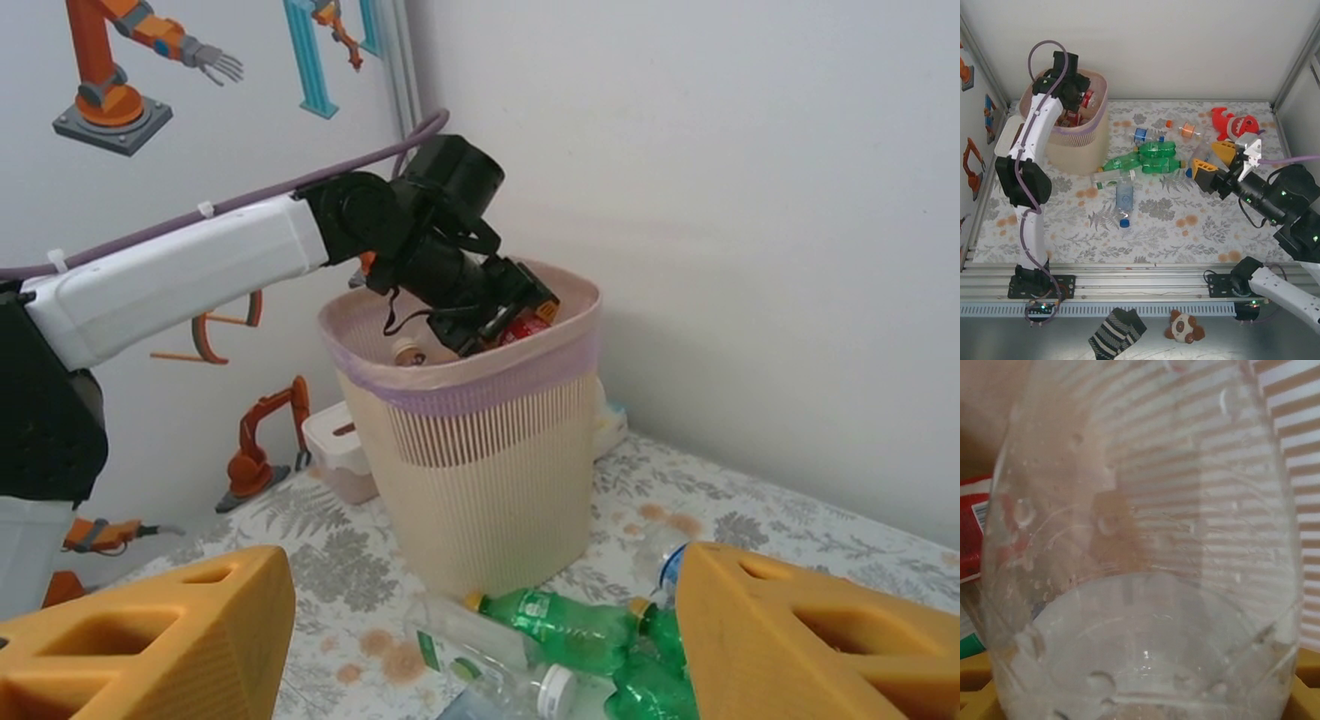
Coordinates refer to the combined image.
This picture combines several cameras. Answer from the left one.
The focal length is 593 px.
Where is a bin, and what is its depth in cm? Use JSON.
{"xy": [473, 467], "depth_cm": 51.4}
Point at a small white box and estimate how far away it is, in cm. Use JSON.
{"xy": [337, 452], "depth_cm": 76.2}
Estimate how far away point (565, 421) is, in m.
0.549
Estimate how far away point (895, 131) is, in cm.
54.3
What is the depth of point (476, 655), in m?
0.517
